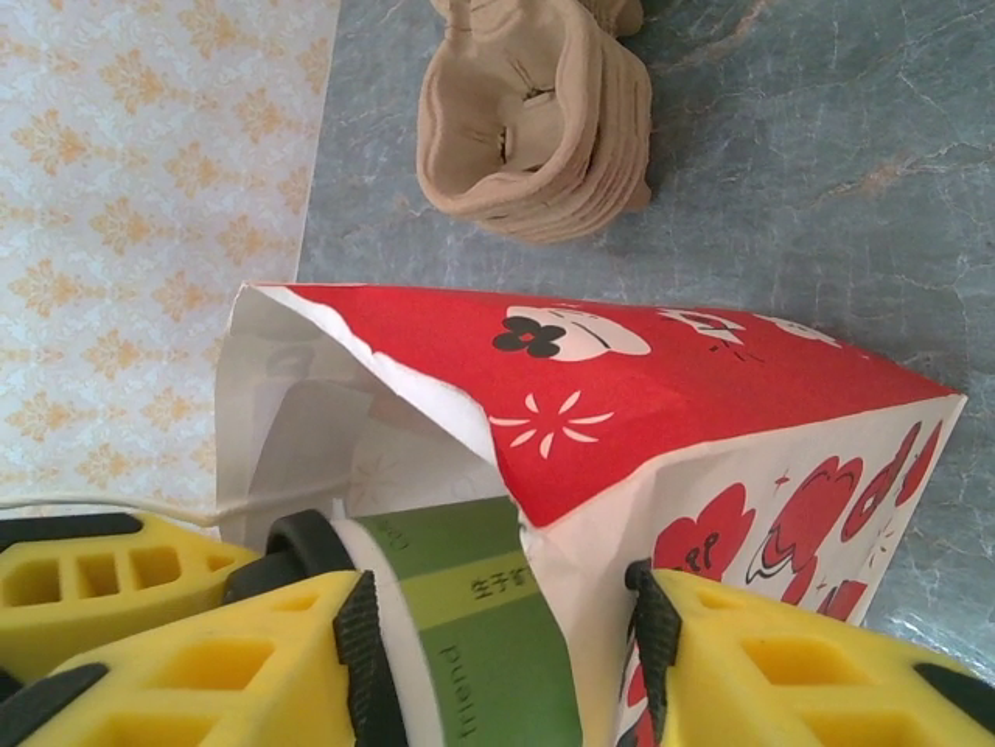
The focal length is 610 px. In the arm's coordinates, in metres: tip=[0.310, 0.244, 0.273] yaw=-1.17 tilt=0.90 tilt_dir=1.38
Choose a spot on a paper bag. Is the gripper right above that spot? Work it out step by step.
Paper bag: pixel (734, 447)
Where the gripper would land: (917, 445)
Offset right in the picture: about 0.019 m (as if seen from straight overhead; perspective puts the point's pixel left of the landing spot)
Offset up in the picture: about 0.021 m
Picture right, in the arm's axes = (cos(yaw), sin(yaw)) = (cos(-1.17), sin(-1.17)) = (0.390, -0.921)
Picture up, in the arm's axes = (-sin(yaw), cos(yaw)) = (0.921, 0.390)
Move = offset right * picture right + offset up * picture up = 0.019 * (0.390, -0.921) + 0.021 * (0.921, 0.390) = (0.027, -0.009) m
New position = tip + move = (0.310, 0.244) + (0.027, -0.009) = (0.337, 0.235) m
Distance to move = sqrt(0.027^2 + (-0.009)^2) = 0.028 m
Lined up (within 0.02 m)? 0.028 >= 0.02, so no
